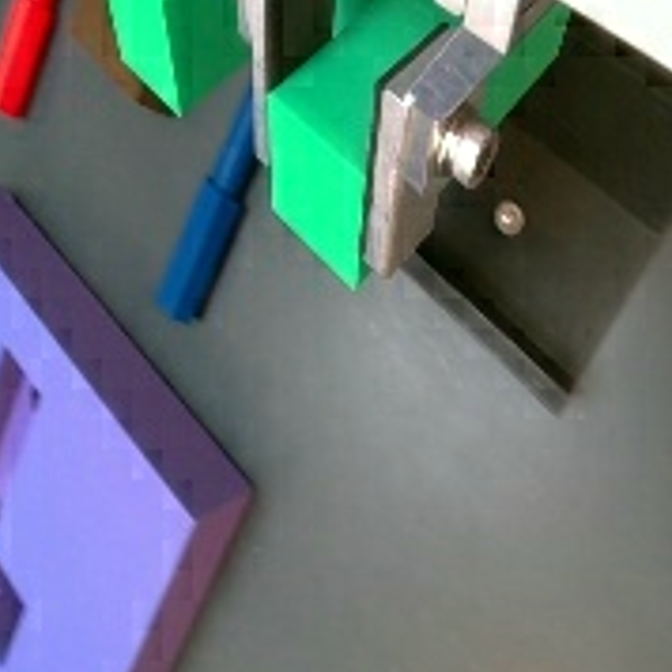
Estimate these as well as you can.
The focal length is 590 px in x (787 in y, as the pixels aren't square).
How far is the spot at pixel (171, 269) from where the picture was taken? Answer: That's 11.6in.
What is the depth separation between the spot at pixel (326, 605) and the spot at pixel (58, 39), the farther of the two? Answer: The gap is 2.3in.
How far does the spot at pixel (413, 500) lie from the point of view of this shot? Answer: The depth is 10.7in.
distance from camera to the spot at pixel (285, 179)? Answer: About 6.0in.
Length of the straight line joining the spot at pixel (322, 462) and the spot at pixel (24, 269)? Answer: About 7.1in apart.
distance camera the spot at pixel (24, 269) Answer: Maybe 12.3in.
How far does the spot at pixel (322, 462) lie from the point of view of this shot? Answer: 11.3in.
